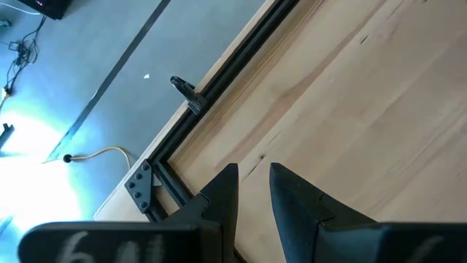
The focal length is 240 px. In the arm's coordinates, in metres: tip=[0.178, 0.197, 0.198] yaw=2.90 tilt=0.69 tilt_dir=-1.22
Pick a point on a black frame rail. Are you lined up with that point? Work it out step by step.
Black frame rail: pixel (156, 165)
Spot straight below the gripper: (313, 179)
Gap right in the picture: about -0.233 m
Gap up in the picture: about 0.024 m
Picture right, in the arm's axes = (cos(yaw), sin(yaw)) = (cos(2.90), sin(2.90)) = (-0.971, 0.239)
Picture up, in the arm's axes = (-sin(yaw), cos(yaw)) = (-0.239, -0.971)
Move = gap right * picture right + gap up * picture up = -0.233 * (-0.971, 0.239) + 0.024 * (-0.239, -0.971) = (0.221, -0.079) m
Goal = tip + move = (0.178, 0.197) + (0.221, -0.079) = (0.399, 0.118) m
Length of the move = sqrt(0.221^2 + (-0.079)^2) = 0.235 m
Lined up (within 0.02 m)? 0.235 >= 0.02, so no
